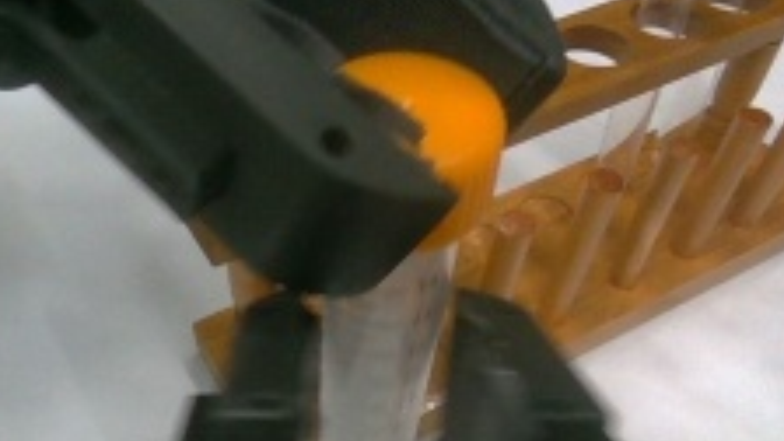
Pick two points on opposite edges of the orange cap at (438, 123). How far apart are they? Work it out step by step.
Physical size ≈ 2.0 cm
Endpoints: (408, 55), (479, 215)
Size in pixels = sqrt((479 - 408)^2 + (215 - 55)^2) = 175 px
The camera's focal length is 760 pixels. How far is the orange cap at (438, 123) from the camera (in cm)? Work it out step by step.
Depth = focal length * physical size / size in pixels = 760 * 2.0 / 175 = 8.7 cm
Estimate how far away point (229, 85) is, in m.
0.07
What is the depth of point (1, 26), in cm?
7.2
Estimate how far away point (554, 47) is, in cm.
8.1
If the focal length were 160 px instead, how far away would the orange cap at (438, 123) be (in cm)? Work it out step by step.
Depth = focal length * physical size / size in pixels = 160 * 2.0 / 175 = 1.8 cm
